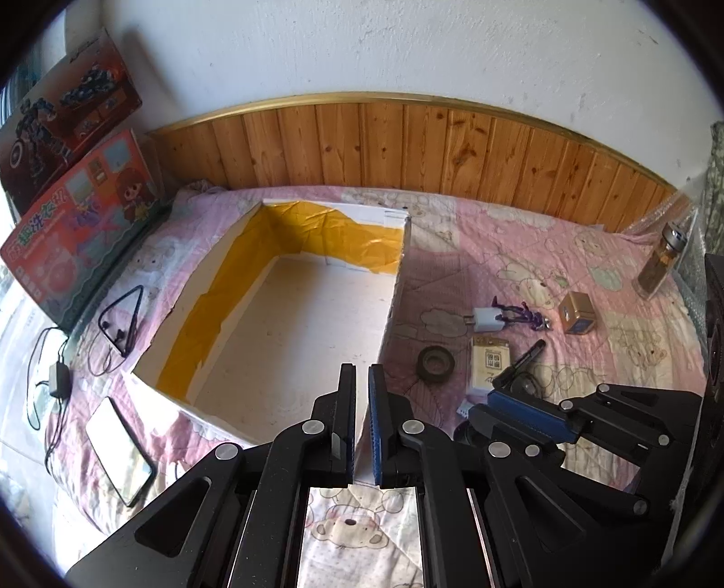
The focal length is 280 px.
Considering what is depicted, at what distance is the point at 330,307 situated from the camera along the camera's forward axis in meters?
0.397

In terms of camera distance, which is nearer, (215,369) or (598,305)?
(215,369)

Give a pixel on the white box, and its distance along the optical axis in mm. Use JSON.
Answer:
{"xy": [290, 317], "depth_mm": 388}

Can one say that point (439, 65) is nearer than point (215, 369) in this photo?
No

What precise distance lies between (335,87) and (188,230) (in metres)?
0.455

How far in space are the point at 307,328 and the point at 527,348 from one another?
1.016 feet

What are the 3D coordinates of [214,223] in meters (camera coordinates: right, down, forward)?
(-0.325, -0.172, 0.557)

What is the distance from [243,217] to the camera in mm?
357

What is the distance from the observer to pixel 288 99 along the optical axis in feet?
1.539

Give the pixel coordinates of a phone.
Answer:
[120,457]

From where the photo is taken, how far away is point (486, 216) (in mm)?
536

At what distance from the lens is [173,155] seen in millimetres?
582

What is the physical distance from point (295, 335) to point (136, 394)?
0.271 m

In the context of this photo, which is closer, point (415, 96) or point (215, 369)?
point (215, 369)

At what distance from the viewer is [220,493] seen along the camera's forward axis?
0.160 feet

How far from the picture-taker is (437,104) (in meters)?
0.437

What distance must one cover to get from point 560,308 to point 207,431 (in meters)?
0.539

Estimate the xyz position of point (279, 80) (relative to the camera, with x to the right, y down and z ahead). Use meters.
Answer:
(-0.165, -0.461, 0.436)

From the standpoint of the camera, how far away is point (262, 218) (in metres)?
0.393
